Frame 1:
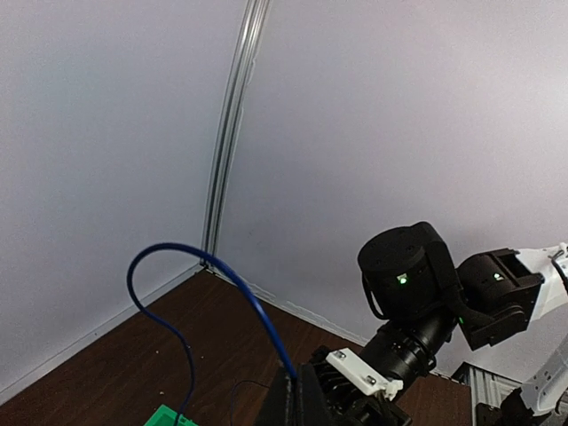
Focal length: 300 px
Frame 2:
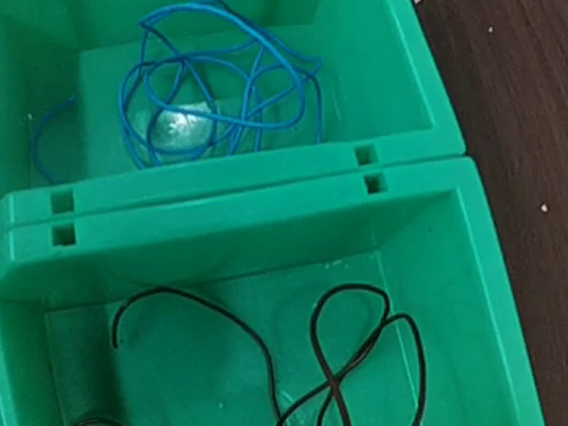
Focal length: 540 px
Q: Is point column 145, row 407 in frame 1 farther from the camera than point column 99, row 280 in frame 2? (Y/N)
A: Y
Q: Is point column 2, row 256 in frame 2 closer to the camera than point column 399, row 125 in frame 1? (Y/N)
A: Y
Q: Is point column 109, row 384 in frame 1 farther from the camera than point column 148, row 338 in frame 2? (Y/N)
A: Y
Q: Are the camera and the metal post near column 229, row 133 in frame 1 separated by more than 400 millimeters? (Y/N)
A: Y
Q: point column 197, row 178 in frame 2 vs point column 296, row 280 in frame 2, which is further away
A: point column 296, row 280 in frame 2
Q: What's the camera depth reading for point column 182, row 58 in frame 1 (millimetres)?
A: 446 millimeters
